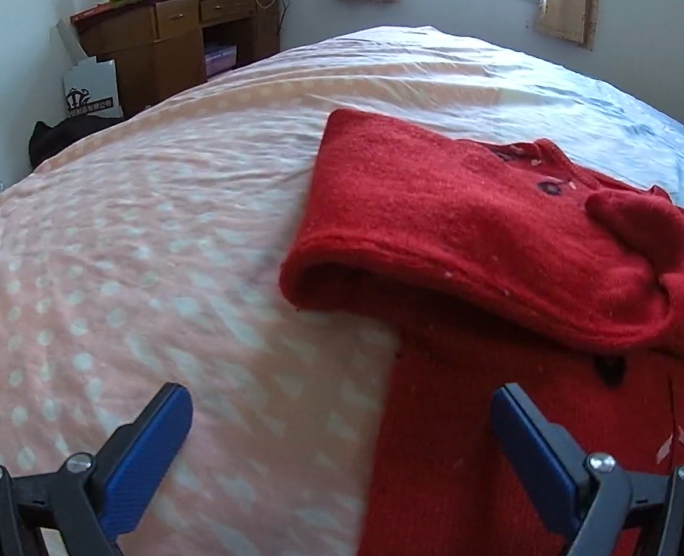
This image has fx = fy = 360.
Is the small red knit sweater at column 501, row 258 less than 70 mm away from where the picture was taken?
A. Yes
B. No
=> B.
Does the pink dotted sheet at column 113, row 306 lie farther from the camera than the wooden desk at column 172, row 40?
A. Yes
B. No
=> B.
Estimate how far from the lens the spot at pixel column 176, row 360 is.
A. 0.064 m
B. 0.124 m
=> B.
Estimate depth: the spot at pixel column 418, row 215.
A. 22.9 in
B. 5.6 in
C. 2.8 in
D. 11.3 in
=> B.
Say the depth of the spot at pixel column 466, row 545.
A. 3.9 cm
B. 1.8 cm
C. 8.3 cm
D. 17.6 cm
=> C.
